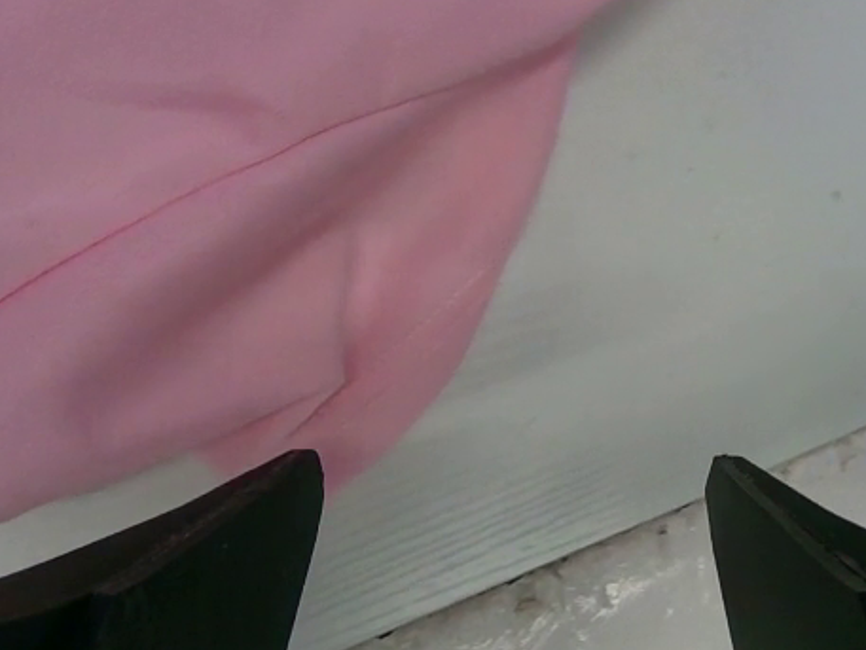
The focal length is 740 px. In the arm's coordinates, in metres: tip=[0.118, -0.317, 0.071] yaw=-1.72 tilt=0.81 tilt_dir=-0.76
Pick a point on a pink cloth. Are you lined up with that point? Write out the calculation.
Pink cloth: pixel (245, 150)
Where the gripper would land if lowered vertically: (413, 407)
Offset right in the image ≈ -0.037 m
Offset up in the image ≈ 0.063 m
Image right, in the arm's axes = (cos(yaw), sin(yaw)) = (cos(-1.72), sin(-1.72)) = (-0.149, -0.989)
Image up, in the arm's axes = (-sin(yaw), cos(yaw)) = (0.989, -0.149)
Move = offset right × image right + offset up × image up = -0.037 × (-0.149, -0.989) + 0.063 × (0.989, -0.149) = (0.068, 0.027) m
Target = tip + move = (0.118, -0.317) + (0.068, 0.027) = (0.186, -0.290) m
Distance to move = √(0.068² + 0.027²) = 0.073 m
Lined up (within 0.02 m)? 0.073 ≥ 0.02, so no
